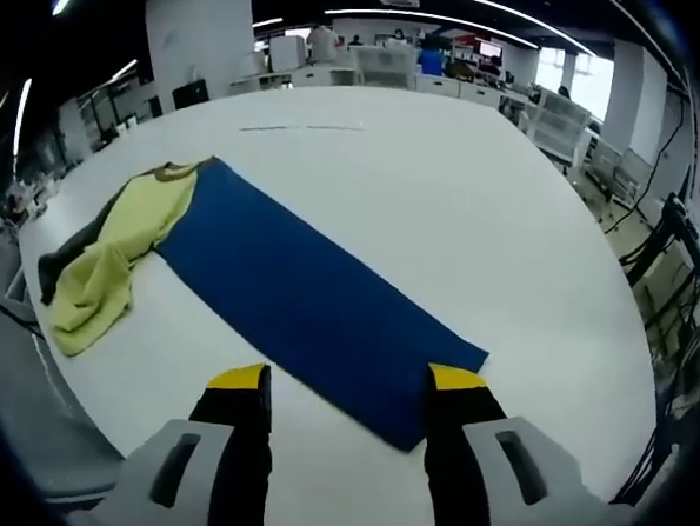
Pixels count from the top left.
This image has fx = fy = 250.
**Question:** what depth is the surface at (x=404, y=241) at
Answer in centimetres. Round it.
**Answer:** 22 centimetres

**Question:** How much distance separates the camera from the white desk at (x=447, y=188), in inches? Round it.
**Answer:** 11 inches

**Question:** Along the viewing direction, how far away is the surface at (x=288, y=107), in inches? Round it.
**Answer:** 23 inches

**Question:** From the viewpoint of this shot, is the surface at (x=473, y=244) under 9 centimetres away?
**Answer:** nope

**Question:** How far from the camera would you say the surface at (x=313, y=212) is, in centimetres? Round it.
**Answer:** 25 centimetres

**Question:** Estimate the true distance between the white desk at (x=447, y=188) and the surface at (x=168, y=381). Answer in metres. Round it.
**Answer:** 0.34 metres

